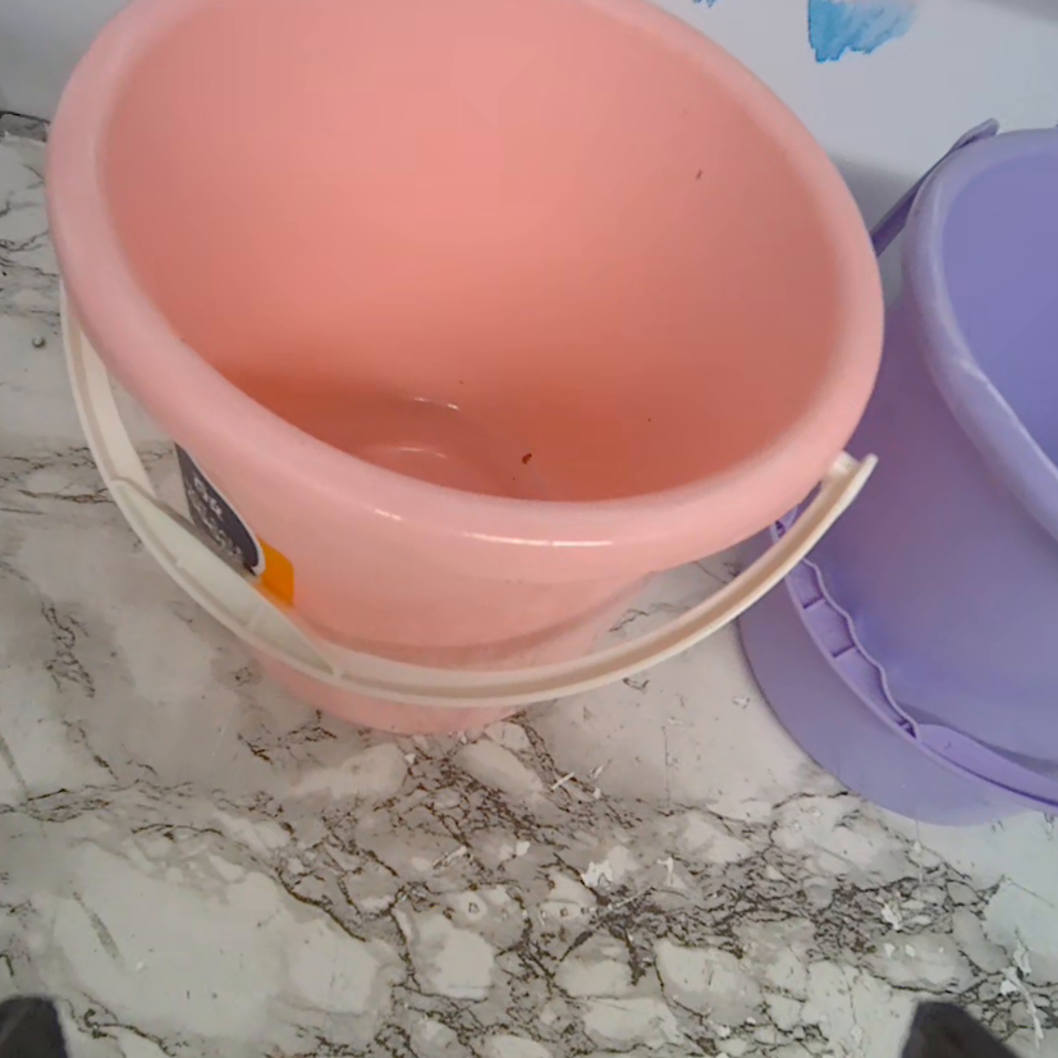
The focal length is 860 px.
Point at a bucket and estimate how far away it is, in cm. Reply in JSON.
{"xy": [471, 262], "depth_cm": 33.3}
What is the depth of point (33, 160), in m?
0.45
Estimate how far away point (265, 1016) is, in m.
0.28
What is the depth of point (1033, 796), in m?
0.25
